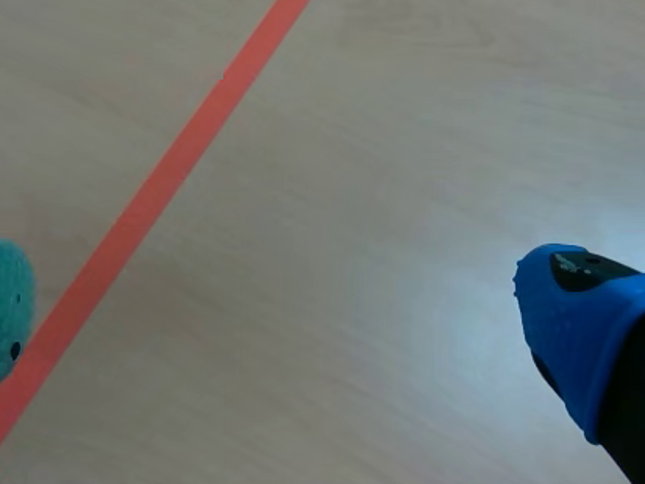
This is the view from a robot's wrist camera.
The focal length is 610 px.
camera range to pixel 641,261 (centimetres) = 31.8
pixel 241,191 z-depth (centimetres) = 35.0
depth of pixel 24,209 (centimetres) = 35.3
